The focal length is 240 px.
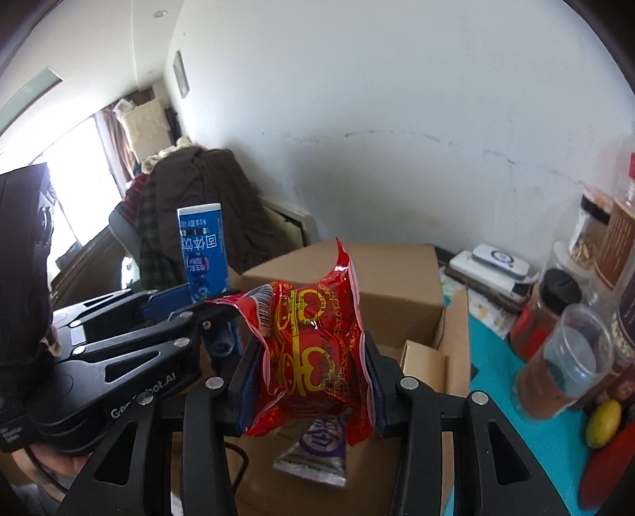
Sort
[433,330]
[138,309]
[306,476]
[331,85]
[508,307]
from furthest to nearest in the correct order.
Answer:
[331,85] → [508,307] → [433,330] → [306,476] → [138,309]

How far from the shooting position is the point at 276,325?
0.351ft

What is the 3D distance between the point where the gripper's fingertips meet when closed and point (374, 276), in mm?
160

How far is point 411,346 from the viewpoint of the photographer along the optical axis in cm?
16.2

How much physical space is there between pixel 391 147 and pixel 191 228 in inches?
16.02

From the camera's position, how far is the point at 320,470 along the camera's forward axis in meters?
0.158

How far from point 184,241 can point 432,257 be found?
1.110 feet

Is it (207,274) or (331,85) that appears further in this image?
(331,85)

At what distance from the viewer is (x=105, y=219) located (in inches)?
94.58

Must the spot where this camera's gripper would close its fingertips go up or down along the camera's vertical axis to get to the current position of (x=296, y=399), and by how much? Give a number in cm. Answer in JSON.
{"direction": "down", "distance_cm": 2.0}

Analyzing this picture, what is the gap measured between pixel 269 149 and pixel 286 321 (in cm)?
82.9

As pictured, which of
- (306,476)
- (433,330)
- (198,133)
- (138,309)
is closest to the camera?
(138,309)

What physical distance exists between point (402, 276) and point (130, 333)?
0.859 ft

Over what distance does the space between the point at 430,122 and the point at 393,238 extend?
27.5 cm

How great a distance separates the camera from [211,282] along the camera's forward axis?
0.461ft

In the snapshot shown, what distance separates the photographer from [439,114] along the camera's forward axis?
0.284 meters

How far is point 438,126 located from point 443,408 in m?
0.392

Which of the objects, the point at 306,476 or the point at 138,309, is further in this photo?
the point at 306,476

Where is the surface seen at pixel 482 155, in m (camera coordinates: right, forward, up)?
(0.249, 0.266, 0.170)

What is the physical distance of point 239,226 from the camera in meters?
0.738

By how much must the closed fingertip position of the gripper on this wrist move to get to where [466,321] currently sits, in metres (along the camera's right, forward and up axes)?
(0.107, 0.016, 0.001)

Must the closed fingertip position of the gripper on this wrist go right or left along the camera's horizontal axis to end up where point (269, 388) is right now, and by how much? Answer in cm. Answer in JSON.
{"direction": "left", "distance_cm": 2.0}

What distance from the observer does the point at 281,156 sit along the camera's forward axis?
749 mm

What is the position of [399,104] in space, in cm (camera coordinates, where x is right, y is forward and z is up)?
(14.8, 33.1, 28.6)

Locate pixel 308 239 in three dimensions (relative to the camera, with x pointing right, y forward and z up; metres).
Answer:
(-0.014, 0.848, 0.112)

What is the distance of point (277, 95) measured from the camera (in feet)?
1.881

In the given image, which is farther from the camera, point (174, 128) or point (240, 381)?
point (174, 128)
